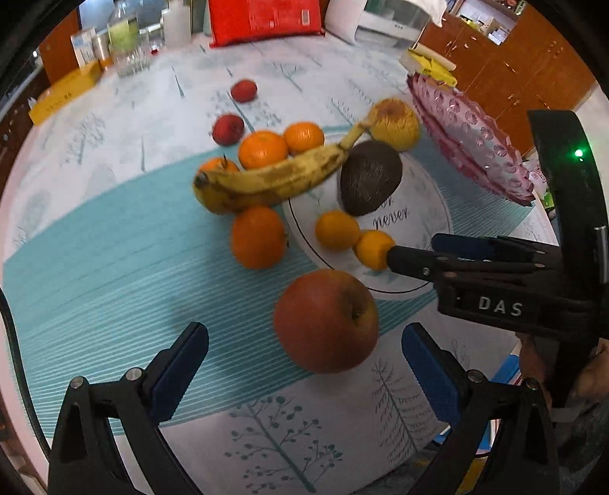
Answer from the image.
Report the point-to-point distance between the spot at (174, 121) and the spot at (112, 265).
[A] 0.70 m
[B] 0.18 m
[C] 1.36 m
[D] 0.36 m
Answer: B
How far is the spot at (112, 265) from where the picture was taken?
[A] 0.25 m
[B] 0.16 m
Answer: B
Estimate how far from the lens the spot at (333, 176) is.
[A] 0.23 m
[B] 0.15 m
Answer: A
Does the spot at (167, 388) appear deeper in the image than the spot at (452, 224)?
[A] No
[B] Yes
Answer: A
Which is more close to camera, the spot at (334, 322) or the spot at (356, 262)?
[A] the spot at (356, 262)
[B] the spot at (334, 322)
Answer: B
